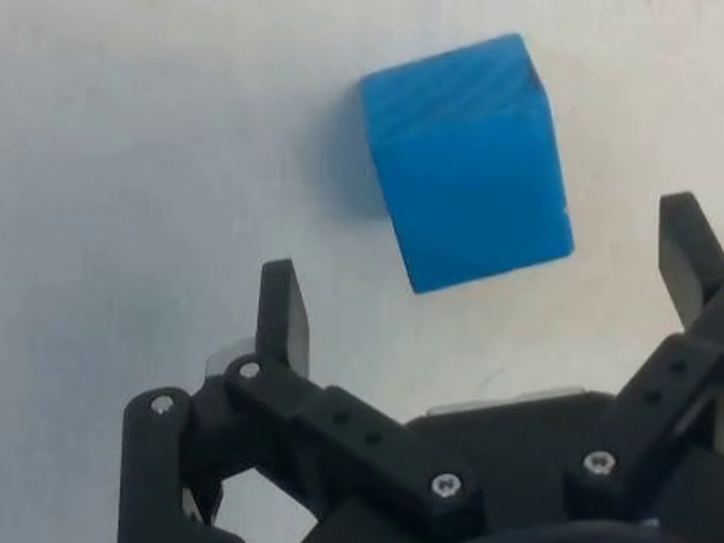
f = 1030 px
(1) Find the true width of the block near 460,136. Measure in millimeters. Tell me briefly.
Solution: The block near 460,136 is roughly 47 millimeters across.
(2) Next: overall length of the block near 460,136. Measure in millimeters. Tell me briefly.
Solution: Lengthwise, the block near 460,136 comes in at around 67 millimeters.
